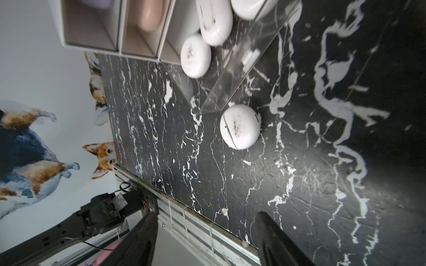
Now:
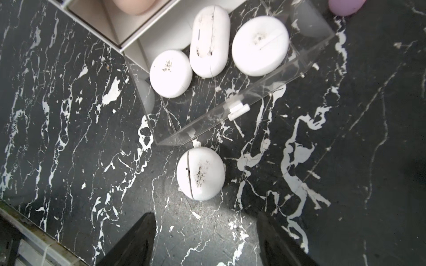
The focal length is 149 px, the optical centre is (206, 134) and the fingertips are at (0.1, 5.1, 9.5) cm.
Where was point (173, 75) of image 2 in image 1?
[195, 57]
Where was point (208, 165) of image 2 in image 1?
[240, 117]
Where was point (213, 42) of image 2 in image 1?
[213, 10]
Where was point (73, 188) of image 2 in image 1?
[169, 163]
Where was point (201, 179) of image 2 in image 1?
[238, 131]
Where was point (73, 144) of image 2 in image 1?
[160, 136]
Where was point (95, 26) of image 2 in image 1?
[139, 53]
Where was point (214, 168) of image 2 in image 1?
[246, 118]
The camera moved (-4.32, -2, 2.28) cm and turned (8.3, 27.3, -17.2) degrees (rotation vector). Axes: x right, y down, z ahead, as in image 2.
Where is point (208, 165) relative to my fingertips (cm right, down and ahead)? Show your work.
In image 1: (240, 117)
Lens distortion: small
Corrected for the turn = (240, 117) rotated by (-8.3, -27.3, 17.2) degrees = (169, 139)
Disparity in x = 169 − 208 = -39 px
Pixels from centre = 169 − 206 = -37 px
Depth = (focal length × move right − pixels from centre × move ahead) / disparity = (149 × (-4.32) − (-37) × 2.28) / (-39) = (-643.68 − (-84.36)) / (-39) = -559.32 / (-39) = 14.3 cm
Right of the camera ≈ 0.2 cm
Down from the camera ≈ 2.7 cm
Offset = (right, down, depth) − fingertips = (0.2, 2.7, 14.3) − (0.1, 5.1, 9.5) = (0.1, -2.4, 4.8) cm
If I closed now, would that point be between the fingertips? no
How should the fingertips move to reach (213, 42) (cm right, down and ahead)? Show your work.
In image 1: (213, 10)
Lens distortion: small
Corrected for the turn = (213, 10) rotated by (-8.3, -27.3, 17.2) degrees = (175, 36)
Disparity in x = 175 − 213 = -38 px
Pixels from centre = 175 − 206 = -31 px
Depth = (focal length × move right − pixels from centre × move ahead) / disparity = (149 × (-4.32) − (-31) × 2.28) / (-38) = (-643.68 − (-70.68)) / (-38) = -573 / (-38) = 15.1 cm
Right of the camera ≈ 0.7 cm
Down from the camera ≈ -8.7 cm
Offset = (right, down, depth) − fingertips = (0.7, -8.7, 15.1) − (0.1, 5.1, 9.5) = (0.6, -13.8, 5.6) cm
If I closed now, would that point be between the fingertips? no
